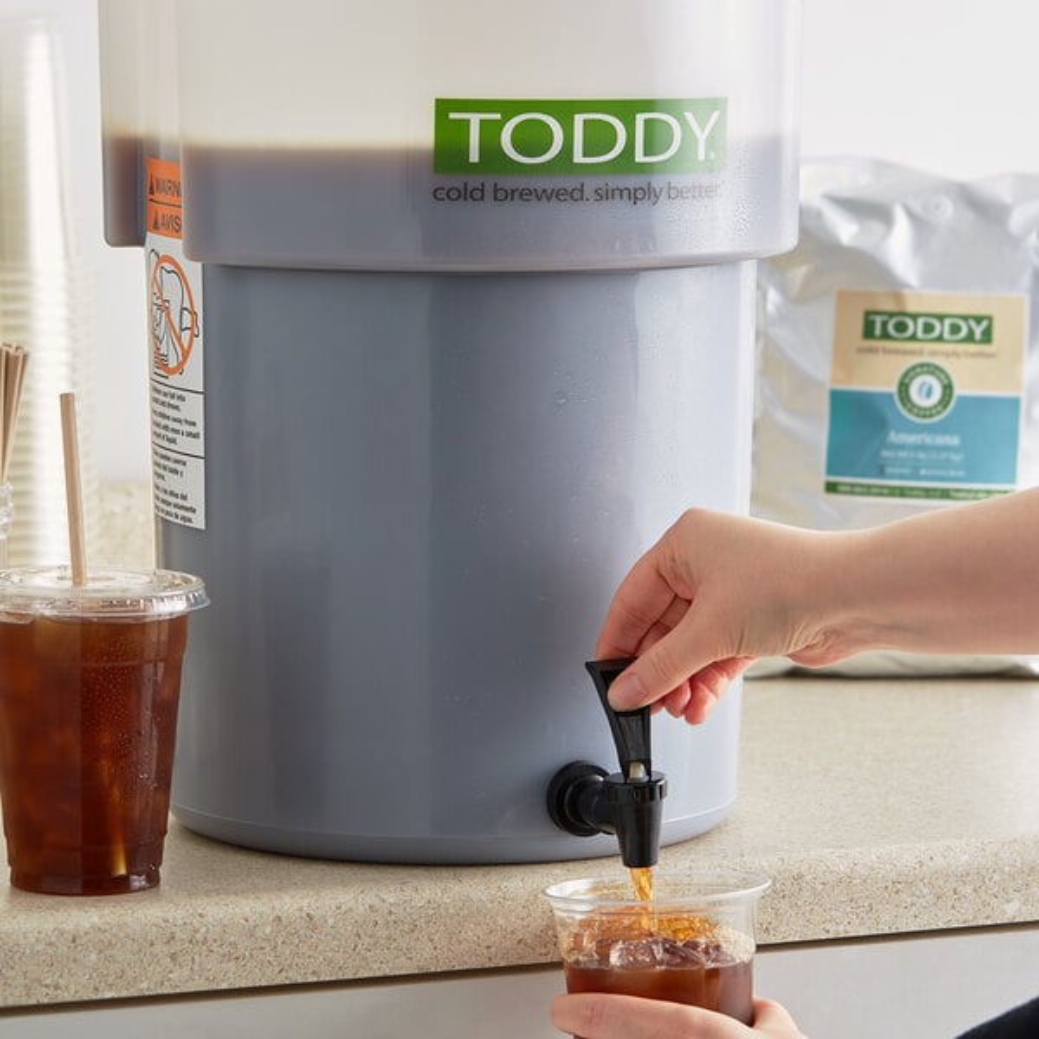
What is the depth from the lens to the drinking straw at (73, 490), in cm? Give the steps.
Edge pixels: (67, 392), (80, 586)
Real size across the view ≈ 8.3 cm
Size in the image = √((80 - 67)² + (586 - 392)²) = 194 px
Focal length ≈ 4460 px
Depth = focal length × real size / size in the image = 4460 × 8.3 / 194 = 190.8 cm
